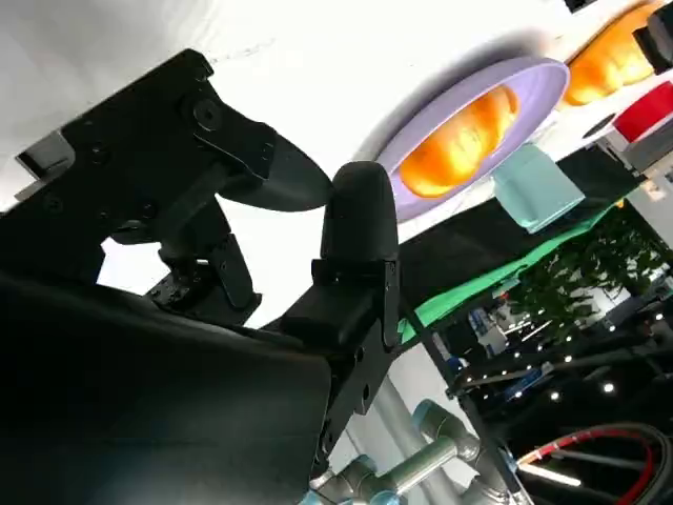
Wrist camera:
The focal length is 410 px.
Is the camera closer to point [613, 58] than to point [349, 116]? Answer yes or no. No.
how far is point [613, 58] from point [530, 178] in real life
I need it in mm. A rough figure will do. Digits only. 180
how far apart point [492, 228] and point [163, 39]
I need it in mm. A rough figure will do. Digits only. 990
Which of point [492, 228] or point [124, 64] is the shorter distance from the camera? point [124, 64]
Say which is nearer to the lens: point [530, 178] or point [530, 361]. point [530, 178]
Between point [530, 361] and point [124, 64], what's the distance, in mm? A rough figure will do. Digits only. 5162
